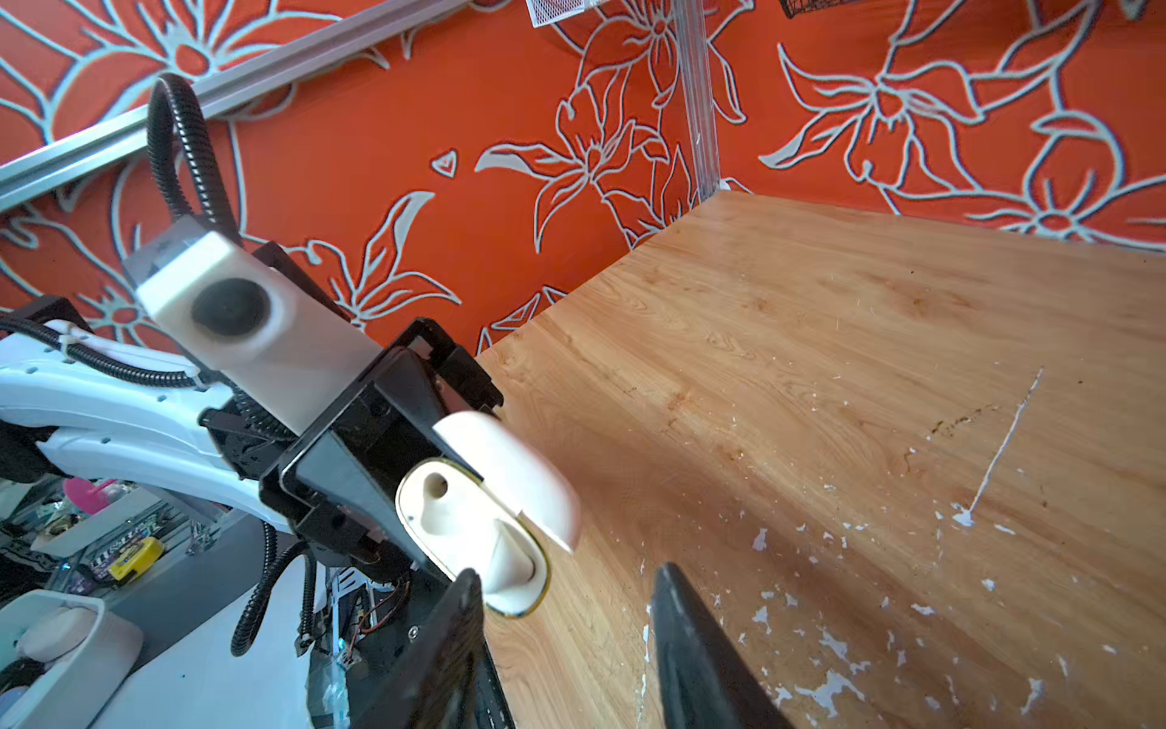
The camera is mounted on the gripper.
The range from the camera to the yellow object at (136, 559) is 573 mm.
